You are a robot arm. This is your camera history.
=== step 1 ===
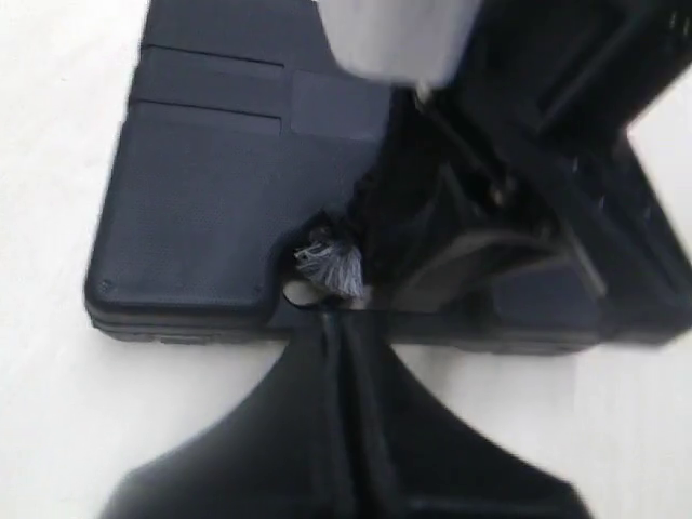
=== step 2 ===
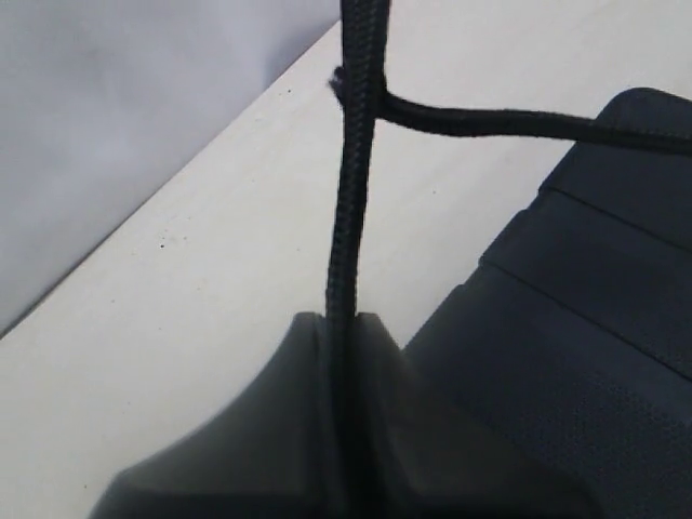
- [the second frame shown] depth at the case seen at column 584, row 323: 16.8 cm
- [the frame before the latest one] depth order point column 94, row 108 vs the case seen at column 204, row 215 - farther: point column 94, row 108
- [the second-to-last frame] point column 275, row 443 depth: 6.5 cm
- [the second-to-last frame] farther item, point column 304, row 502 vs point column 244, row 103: point column 244, row 103
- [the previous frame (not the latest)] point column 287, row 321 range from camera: 25.2 cm
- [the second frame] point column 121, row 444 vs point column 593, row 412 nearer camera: point column 593, row 412
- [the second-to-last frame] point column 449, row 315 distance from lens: 26.6 cm
